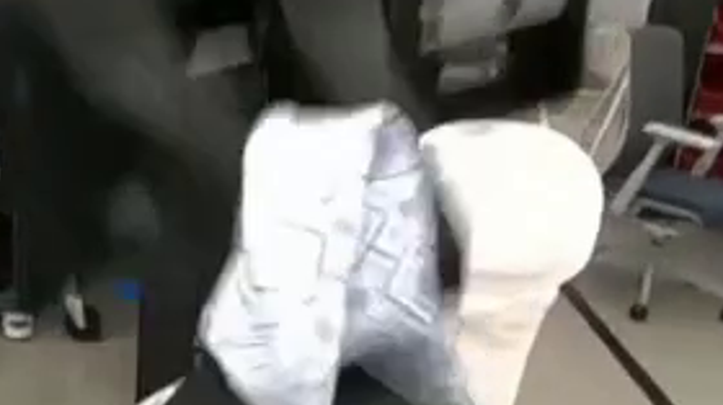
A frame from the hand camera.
What's the camera's distance to the point at (305, 290)?
Answer:
roughly 0.087 metres
Check whether the distance from the camera to the white patterned cloth at (329, 274) is below 0.18 metres.
Answer:
yes
Need the farther of the point at (117, 228) and the point at (561, 96) from the camera.
Answer:
the point at (561, 96)
Let me know whether the point at (677, 78) is farther from the camera than 1.6 metres.
Answer:
yes
Estimate depth: the point at (667, 60).
Answer:
roughly 3.708 metres
